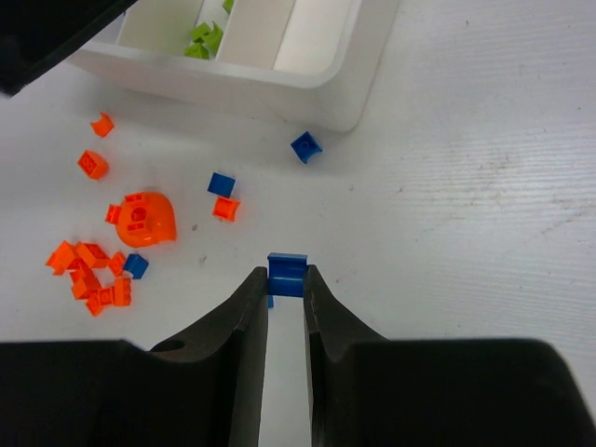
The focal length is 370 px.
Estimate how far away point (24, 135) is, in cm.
38.3
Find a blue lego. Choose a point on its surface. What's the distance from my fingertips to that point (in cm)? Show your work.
Where the fingertips would meet: at (287, 273), depth: about 14.9 cm
Blue lego: at (287, 273), depth: about 14.6 cm
Forward = object depth - fingertip depth = 14.6 - 14.9 = -0.3 cm
Right of the fingertips: about 0.0 cm
Down from the fingertips: about -0.1 cm
Total distance = sqrt(forward^2 + right^2 + down^2) = sqrt((-0.3)^2 + 0.0^2 + (-0.1)^2) = 0.3 cm
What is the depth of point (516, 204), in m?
0.22
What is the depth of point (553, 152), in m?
0.21
